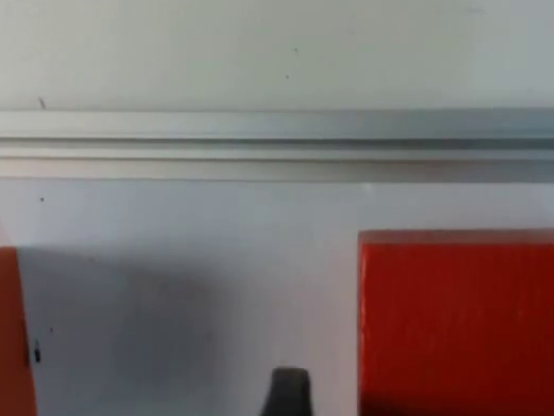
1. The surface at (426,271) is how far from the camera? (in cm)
10.3 centimeters
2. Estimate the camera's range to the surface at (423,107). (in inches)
6.1 inches
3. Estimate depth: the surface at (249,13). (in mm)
163 millimeters
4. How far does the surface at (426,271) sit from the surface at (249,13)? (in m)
0.089 meters
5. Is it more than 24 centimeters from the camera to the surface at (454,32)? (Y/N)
N
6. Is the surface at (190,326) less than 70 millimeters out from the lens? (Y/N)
N
